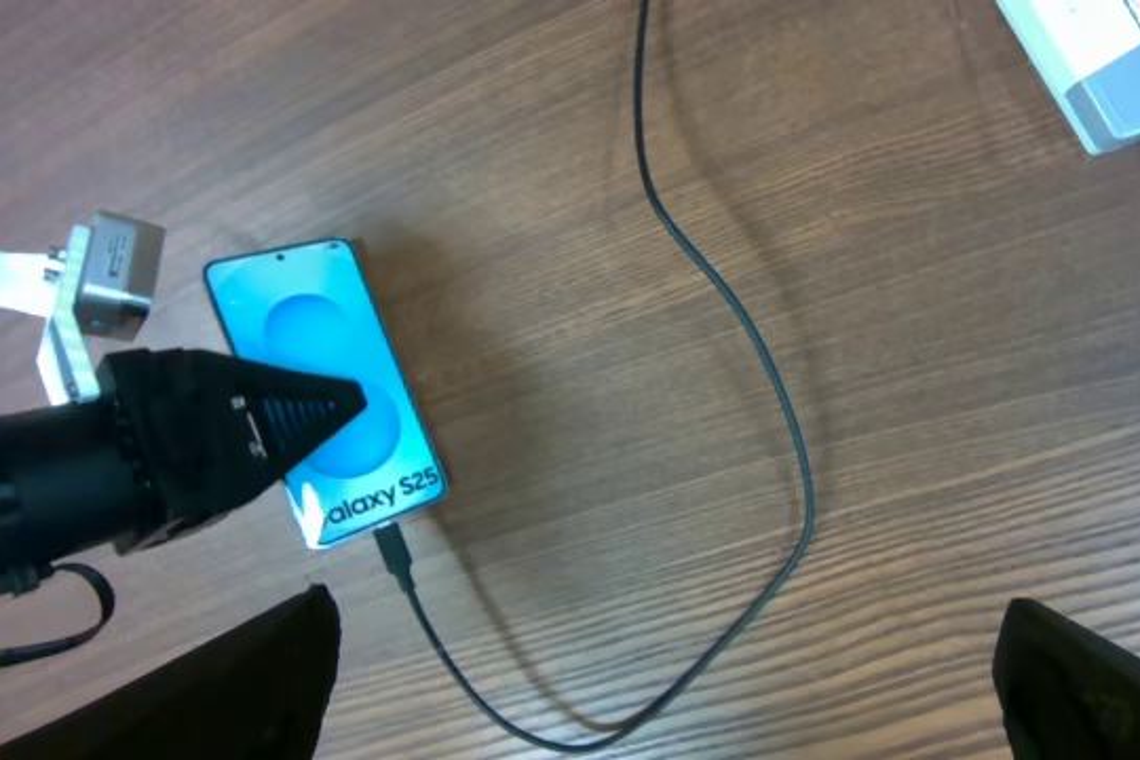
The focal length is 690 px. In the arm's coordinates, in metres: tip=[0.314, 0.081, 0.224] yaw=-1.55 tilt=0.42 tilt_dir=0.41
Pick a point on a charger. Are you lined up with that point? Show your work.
Charger: pixel (809, 503)
Where the gripper would land: (750, 430)
Gap right in the image ~ 0.027 m
Gap up in the image ~ -0.035 m
Image right, in the arm's axes = (cos(yaw), sin(yaw)) = (cos(-1.55), sin(-1.55)) = (0.021, -1.000)
Image up, in the arm's axes = (-sin(yaw), cos(yaw)) = (1.000, 0.021)
Move = gap right * image right + gap up * image up = 0.027 * (0.021, -1.000) + (-0.035) * (1.000, 0.021) = (-0.034, -0.028) m
New position = tip + move = (0.314, 0.081) + (-0.034, -0.028) = (0.280, 0.053) m
Length of the move = sqrt((-0.034)**2 + (-0.028)**2) = 0.044 m
Lined up (within 0.02 m)? 0.044 >= 0.02, so no
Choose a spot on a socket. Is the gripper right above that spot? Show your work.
Socket: pixel (1128, 53)
Where the gripper would land: (750, 430)
Gap right in the image ~ 0.147 m
Gap up in the image ~ 0.155 m
Image right, in the arm's axes = (cos(yaw), sin(yaw)) = (cos(-1.55), sin(-1.55)) = (0.021, -1.000)
Image up, in the arm's axes = (-sin(yaw), cos(yaw)) = (1.000, 0.021)
Move = gap right * image right + gap up * image up = 0.147 * (0.021, -1.000) + 0.155 * (1.000, 0.021) = (0.158, -0.144) m
New position = tip + move = (0.314, 0.081) + (0.158, -0.144) = (0.472, -0.063) m
Length of the move = sqrt(0.158**2 + (-0.144)**2) = 0.214 m
Lined up (within 0.02 m)? 0.214 >= 0.02, so no
